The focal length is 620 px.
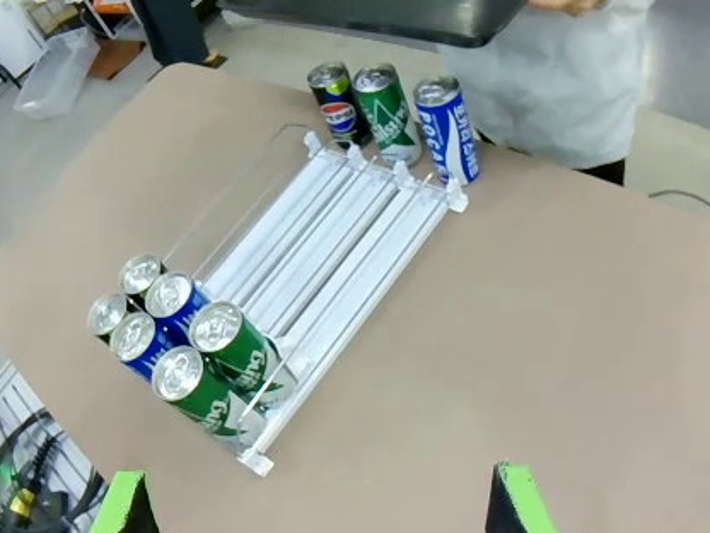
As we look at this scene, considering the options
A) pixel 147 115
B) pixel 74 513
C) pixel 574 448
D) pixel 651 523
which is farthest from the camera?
pixel 147 115

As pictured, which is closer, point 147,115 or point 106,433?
point 106,433

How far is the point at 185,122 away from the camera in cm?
99.3

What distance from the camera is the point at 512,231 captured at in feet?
2.183

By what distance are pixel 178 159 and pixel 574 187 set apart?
0.593 m

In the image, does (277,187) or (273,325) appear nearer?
(273,325)

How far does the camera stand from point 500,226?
0.675m

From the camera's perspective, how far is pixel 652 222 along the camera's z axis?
0.615 m

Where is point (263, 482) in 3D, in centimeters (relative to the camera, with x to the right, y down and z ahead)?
(-9.1, 21.6, 59.0)

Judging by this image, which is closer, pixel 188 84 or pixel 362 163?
pixel 362 163

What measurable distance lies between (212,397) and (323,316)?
7.11 inches

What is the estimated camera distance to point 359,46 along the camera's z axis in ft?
8.333

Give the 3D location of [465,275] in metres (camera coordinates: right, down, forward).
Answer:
(0.117, 0.010, 0.653)

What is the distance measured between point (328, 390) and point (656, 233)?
15.12 inches

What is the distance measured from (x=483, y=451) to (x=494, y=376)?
7.6cm

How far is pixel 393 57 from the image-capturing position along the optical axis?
241.6 cm

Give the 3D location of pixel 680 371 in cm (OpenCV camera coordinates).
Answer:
(30.4, 9.6, 51.9)

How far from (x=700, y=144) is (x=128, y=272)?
5.793ft

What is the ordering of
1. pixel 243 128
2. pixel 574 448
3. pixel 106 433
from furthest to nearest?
pixel 243 128 → pixel 106 433 → pixel 574 448

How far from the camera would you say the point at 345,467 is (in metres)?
0.573

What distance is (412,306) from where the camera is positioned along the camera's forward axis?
65.2cm

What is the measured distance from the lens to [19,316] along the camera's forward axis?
861mm

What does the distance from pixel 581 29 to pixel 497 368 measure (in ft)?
1.394
